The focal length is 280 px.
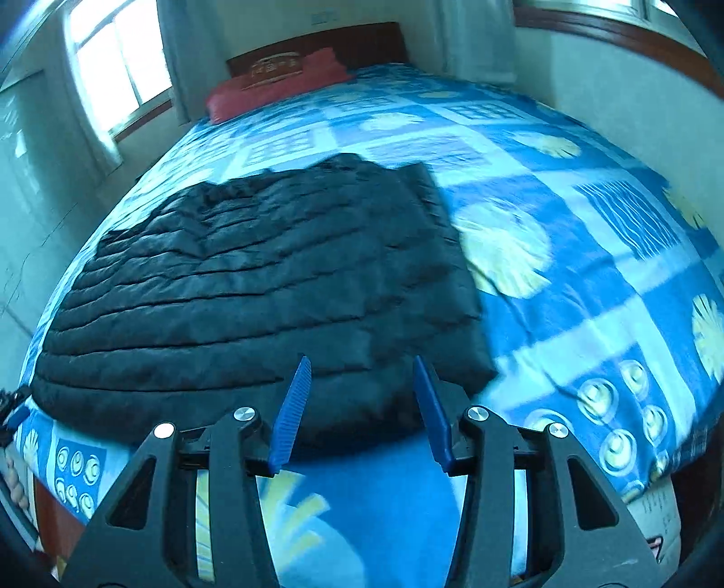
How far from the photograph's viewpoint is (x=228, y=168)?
1.707 feet

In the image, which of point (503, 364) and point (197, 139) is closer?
point (503, 364)

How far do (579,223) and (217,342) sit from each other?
1.193 ft

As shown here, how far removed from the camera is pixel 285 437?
0.244ft

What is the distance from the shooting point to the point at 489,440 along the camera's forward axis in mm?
60

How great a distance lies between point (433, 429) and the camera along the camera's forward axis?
0.078 m

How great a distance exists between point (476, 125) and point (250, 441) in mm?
584

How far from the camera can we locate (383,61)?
4.383 feet

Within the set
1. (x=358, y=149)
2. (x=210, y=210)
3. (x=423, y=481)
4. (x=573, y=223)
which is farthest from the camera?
(x=358, y=149)

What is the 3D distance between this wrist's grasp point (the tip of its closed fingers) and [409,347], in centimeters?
3.5

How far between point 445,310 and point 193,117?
2047mm

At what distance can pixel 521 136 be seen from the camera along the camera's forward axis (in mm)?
391

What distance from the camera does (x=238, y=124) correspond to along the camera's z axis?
913 mm

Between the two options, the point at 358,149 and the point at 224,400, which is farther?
the point at 358,149

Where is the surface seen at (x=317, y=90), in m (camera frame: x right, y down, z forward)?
(-0.225, -0.982, 1.088)

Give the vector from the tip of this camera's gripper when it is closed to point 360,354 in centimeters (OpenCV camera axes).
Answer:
(-0.3, -0.1, 2.5)

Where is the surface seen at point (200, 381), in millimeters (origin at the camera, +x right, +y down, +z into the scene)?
(-102, 56, 145)

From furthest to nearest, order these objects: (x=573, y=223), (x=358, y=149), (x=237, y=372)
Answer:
(x=358, y=149)
(x=573, y=223)
(x=237, y=372)

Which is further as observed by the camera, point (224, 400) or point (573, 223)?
point (573, 223)

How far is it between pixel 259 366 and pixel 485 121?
0.593 metres

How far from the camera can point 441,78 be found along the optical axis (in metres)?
0.890

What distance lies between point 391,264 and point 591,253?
21.1cm

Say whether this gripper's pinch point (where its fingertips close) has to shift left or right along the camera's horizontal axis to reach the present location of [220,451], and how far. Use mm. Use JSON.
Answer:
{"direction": "left", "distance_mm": 37}

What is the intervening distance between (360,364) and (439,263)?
0.088m

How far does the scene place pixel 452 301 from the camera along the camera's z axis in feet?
0.546

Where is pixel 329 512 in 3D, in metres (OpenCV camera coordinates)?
(-0.019, 0.123, 0.118)

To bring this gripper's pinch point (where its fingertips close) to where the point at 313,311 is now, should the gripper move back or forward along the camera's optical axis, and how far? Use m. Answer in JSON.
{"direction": "forward", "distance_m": 0.050}
